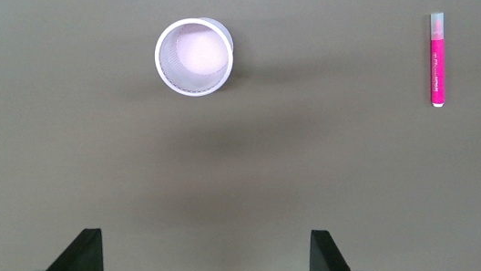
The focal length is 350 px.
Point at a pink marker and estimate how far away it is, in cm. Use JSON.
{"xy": [438, 43], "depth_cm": 47.9}
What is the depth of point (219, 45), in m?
0.490
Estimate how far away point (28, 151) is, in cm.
56.1
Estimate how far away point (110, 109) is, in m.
0.535
